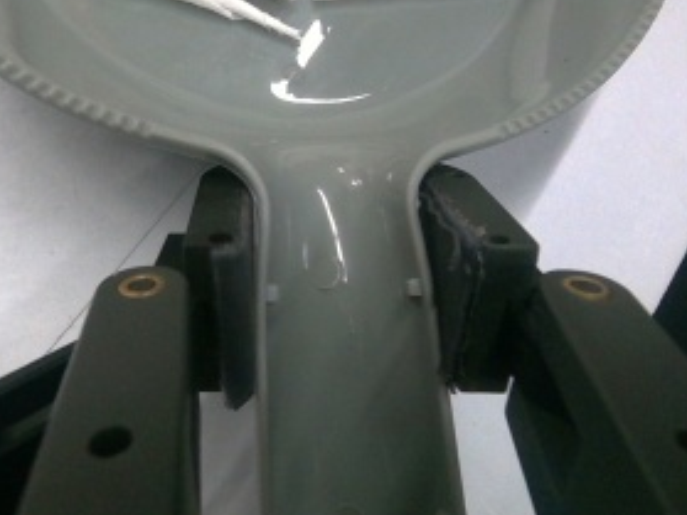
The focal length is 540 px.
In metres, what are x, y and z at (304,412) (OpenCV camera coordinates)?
(-0.006, 0.024, 0.084)

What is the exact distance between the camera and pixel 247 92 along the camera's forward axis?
11.7 centimetres

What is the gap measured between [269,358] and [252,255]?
0.056 ft

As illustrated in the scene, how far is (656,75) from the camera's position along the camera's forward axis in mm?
150

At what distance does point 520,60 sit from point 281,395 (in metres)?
0.10

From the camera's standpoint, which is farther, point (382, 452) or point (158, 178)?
point (158, 178)

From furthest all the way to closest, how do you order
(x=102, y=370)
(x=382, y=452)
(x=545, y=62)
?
(x=545, y=62) > (x=382, y=452) > (x=102, y=370)

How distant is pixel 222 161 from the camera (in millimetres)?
96

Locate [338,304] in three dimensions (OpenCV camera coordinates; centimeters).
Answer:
(-0.1, 0.8, 9.2)

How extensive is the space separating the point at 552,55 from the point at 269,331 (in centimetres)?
9.1

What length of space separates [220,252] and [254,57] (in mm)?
62

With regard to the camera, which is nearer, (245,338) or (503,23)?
(245,338)

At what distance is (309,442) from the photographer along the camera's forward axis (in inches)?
3.24

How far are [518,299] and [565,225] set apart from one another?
0.06 metres

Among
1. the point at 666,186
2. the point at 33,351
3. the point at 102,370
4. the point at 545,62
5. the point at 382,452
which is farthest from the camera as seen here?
the point at 666,186

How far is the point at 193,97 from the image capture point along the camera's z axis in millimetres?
114

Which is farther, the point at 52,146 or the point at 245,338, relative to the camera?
the point at 52,146

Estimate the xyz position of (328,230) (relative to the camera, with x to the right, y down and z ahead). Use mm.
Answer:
(-3, -5, 97)

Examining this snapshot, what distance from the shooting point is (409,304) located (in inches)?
3.62

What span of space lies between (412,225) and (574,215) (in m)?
0.06

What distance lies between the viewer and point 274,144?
0.11 metres

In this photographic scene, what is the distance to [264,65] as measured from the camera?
12.0 cm

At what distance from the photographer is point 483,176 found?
13.3cm
